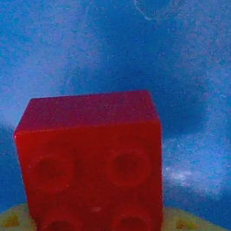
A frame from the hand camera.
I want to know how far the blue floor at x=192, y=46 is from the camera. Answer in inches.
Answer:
4.4 in.
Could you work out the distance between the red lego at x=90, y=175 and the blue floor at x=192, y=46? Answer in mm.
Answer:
58 mm.
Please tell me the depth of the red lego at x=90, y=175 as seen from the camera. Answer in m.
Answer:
0.078 m.
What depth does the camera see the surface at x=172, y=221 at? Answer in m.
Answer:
0.083 m.
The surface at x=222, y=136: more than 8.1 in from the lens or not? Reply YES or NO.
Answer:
NO.
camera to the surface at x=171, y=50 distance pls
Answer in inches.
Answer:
4.4 in.
